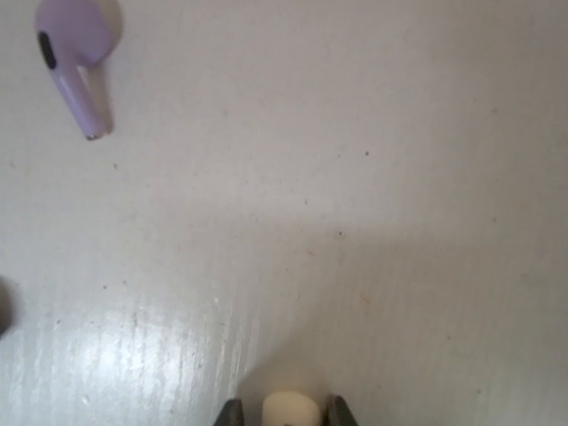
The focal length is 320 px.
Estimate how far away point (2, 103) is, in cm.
8.8
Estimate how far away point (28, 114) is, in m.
0.088
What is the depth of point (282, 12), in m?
0.088
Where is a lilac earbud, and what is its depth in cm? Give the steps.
Location: (75, 37)
Endpoints: (51, 76), (113, 47)
Size in the image = √((113 - 51)² + (76 - 47)²) = 68 px
True size ≈ 1.8 cm
Distance = focal length × true size / size in the image = 320 × 1.8 / 68 = 8.5 cm
